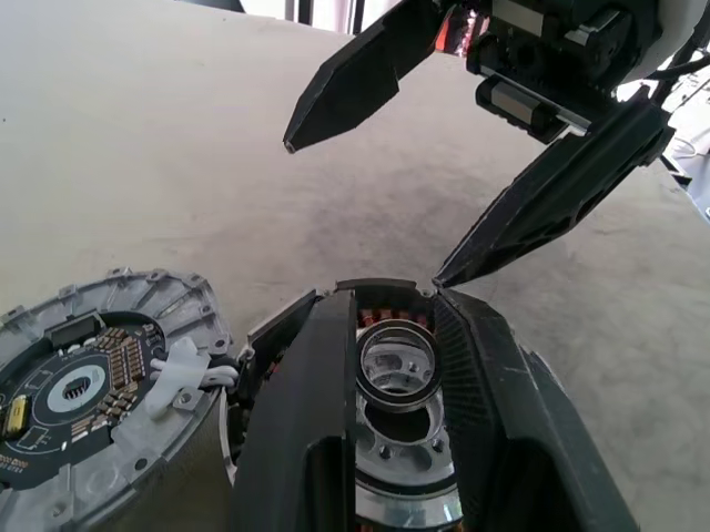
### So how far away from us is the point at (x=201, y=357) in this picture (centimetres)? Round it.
11 cm

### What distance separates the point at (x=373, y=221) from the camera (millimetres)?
199 mm

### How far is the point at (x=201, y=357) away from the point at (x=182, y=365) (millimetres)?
5 mm

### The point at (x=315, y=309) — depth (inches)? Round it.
4 in

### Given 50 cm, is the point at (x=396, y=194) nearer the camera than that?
yes

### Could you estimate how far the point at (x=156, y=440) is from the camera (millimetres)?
93 mm

